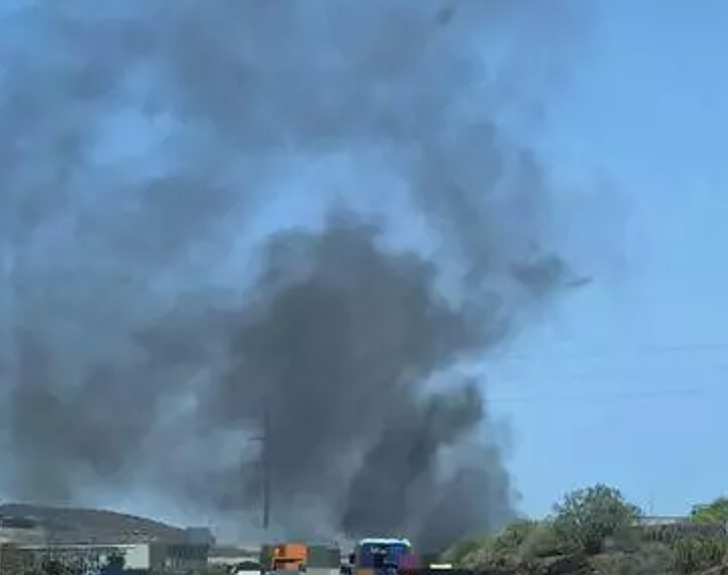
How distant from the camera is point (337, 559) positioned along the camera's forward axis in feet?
259

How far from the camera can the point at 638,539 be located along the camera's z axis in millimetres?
69694

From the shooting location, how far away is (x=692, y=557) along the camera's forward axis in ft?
191

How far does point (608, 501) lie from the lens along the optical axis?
75642 mm

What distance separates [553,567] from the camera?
7272cm

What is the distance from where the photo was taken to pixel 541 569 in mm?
74504

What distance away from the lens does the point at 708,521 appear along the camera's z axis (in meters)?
76.8
